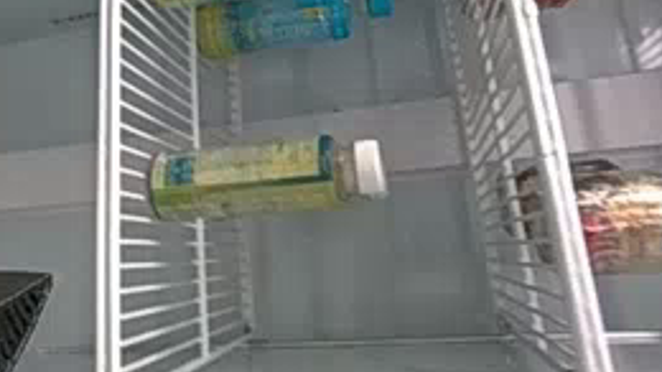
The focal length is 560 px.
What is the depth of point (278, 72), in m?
0.751
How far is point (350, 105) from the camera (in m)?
0.722
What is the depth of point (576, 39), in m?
0.676
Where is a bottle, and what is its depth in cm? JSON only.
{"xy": [311, 174], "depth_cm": 41.0}
